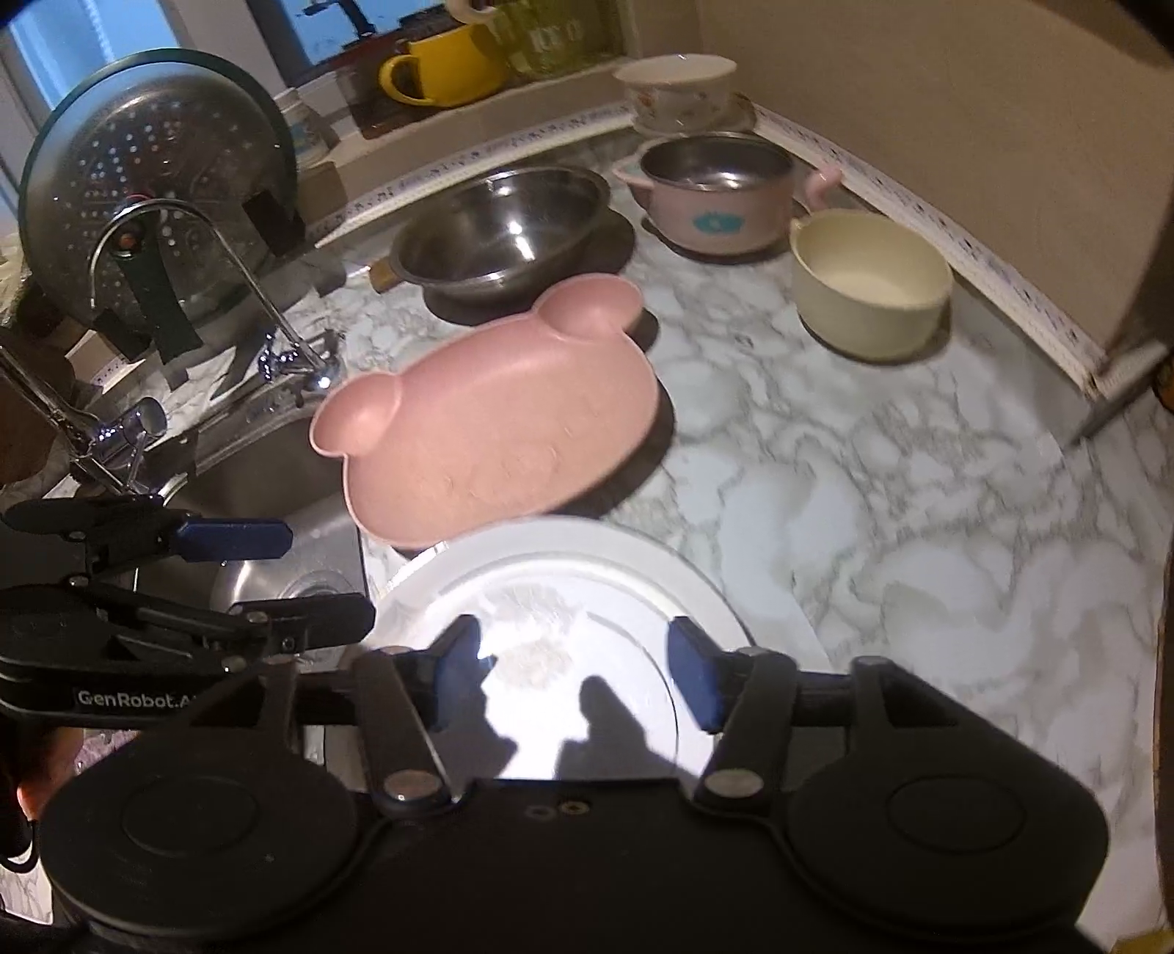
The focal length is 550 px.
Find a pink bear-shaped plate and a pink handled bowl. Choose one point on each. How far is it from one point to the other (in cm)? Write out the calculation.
Pink bear-shaped plate: pixel (483, 434), depth ≈ 34.5 cm
Pink handled bowl: pixel (715, 191), depth ≈ 33.2 cm
Gap in the image plane ≈ 23.1 cm
Depth gap = 34.5 − 33.2 = 1.3 cm
Total distance = √(gap in the image plane² + depth gap²) = √(23.1² + 1.3²) = 23.1 cm
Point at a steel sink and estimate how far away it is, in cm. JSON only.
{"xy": [293, 505], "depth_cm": 53.1}
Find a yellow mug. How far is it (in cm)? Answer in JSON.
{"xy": [447, 66], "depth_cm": 39.0}
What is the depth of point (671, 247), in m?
0.42
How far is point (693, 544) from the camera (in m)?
0.28
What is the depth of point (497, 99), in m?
0.43
